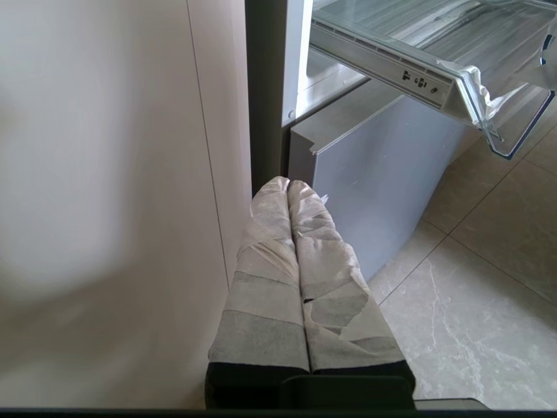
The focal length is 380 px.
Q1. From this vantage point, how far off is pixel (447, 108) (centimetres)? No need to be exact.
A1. Roughly 41 cm.

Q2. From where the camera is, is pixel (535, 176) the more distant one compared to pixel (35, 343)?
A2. Yes.

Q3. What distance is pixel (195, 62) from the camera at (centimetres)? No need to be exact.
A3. Roughly 37 cm.

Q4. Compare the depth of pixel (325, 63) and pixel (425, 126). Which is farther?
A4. Pixel (425, 126).

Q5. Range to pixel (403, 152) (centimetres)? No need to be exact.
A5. Roughly 73 cm.

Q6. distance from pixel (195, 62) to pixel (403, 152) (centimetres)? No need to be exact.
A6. Roughly 47 cm.

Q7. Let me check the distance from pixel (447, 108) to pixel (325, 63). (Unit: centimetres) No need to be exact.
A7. Roughly 18 cm.

